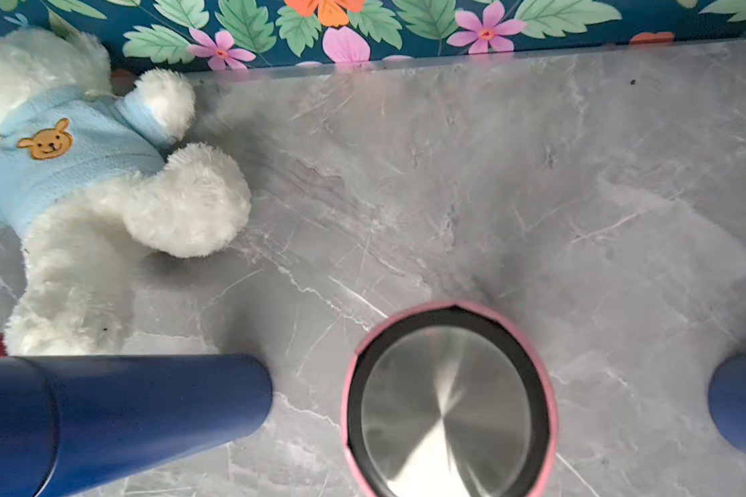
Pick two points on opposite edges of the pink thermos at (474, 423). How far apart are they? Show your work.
Actual size ≈ 6.2 cm
Edge pixels: (341, 423), (555, 423)
Size in pixels = 555 − 341 = 214 px
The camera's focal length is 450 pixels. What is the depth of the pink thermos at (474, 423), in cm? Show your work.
Distance from the camera = focal length × actual size ÷ size in pixels = 450 × 6.2 ÷ 214 = 13.0 cm
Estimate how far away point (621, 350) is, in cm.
32.6
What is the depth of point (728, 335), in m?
0.313
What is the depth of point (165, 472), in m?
0.388
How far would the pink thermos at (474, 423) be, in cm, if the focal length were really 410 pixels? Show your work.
Distance from the camera = focal length × actual size ÷ size in pixels = 410 × 6.2 ÷ 214 = 11.9 cm
